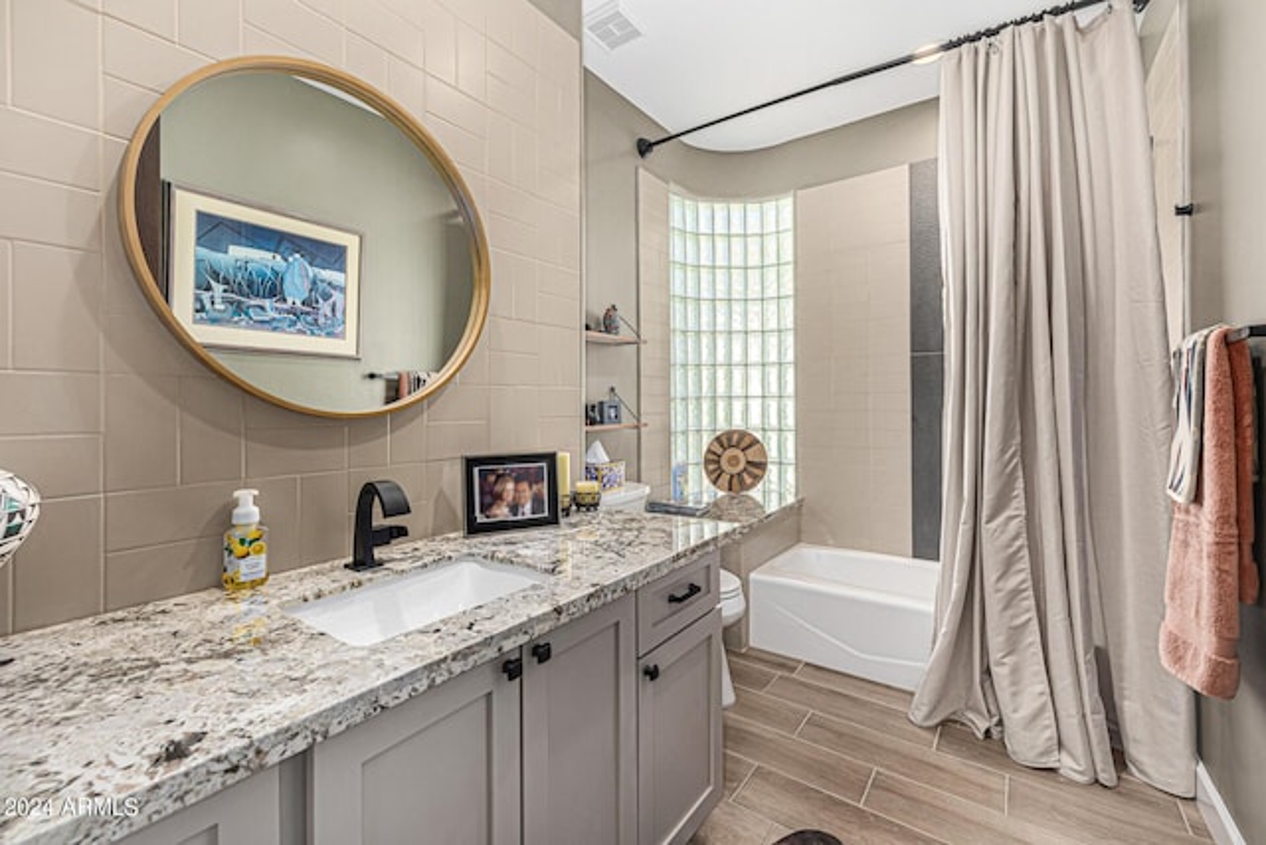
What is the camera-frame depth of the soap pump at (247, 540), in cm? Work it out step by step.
Edges: (245, 488), (244, 590)
Real span across the line of sight ≈ 18.1 cm
Span in pixels = sqrt((245 - 244)^2 + (590 - 488)^2) = 102 px
Focal length ≈ 560 px
Depth = focal length * real span / span in pixels = 560 * 18.1 / 102 = 99.4 cm
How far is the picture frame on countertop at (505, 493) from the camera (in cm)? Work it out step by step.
Edges: (463, 491), (558, 491)
Real span across the line of sight ≈ 24.9 cm
Span in pixels = 558 - 463 = 95 px
Depth = focal length * real span / span in pixels = 560 * 24.9 / 95 = 146.8 cm
